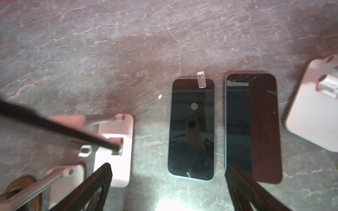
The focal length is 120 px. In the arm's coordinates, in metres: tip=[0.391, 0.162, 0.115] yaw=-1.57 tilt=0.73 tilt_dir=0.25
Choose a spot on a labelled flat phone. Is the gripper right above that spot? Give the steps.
Labelled flat phone: pixel (192, 127)
Going straight down, the gripper lands at: (179, 151)
Offset right in the picture ≈ 0.021 m
Offset up in the picture ≈ 0.034 m
Picture right, in the arm's axes = (cos(yaw), sin(yaw)) = (cos(-1.57), sin(-1.57)) = (0.001, -1.000)
Picture up, in the arm's axes = (-sin(yaw), cos(yaw)) = (1.000, 0.001)
Move = offset right · picture right + offset up · picture up = 0.021 · (0.001, -1.000) + 0.034 · (1.000, 0.001) = (0.034, -0.021) m
Goal = tip + move = (0.391, 0.162) + (0.034, -0.021) = (0.425, 0.141) m
Length of the move = √(0.034² + (-0.021)²) = 0.040 m
Lined up (within 0.02 m)? 0.040 ≥ 0.02, so no
